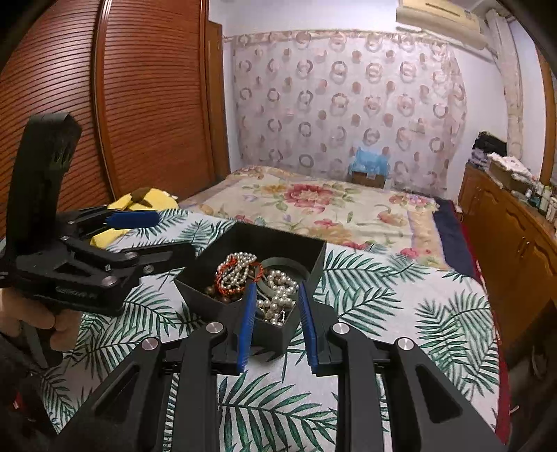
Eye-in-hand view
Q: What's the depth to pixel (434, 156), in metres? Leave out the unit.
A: 1.463
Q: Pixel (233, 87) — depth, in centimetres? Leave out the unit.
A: 186.2
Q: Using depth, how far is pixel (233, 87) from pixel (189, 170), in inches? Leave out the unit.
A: 54.4
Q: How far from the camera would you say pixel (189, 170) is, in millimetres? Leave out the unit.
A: 1158
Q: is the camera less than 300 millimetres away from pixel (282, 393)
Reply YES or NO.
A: YES
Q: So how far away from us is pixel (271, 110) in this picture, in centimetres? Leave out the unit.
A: 188.4
